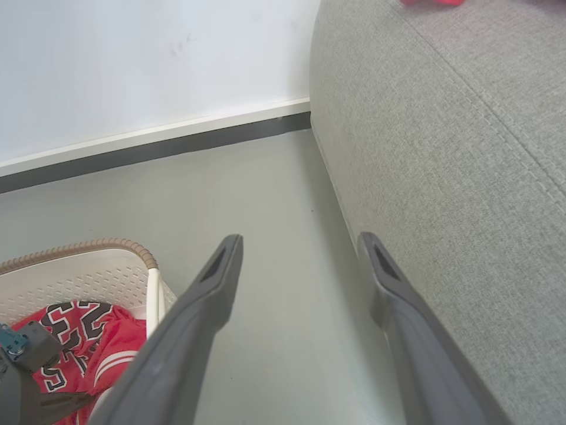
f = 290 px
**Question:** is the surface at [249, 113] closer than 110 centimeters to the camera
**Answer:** Yes.

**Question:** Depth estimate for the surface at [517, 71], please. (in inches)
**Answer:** Roughly 5.7 inches.

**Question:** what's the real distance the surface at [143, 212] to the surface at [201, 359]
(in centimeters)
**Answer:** Roughly 54.7 centimeters.

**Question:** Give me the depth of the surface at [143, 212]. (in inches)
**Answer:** Roughly 22.5 inches.

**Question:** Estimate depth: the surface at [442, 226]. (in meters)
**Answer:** Roughly 0.161 meters.

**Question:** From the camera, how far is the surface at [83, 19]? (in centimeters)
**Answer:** Roughly 44.9 centimeters.

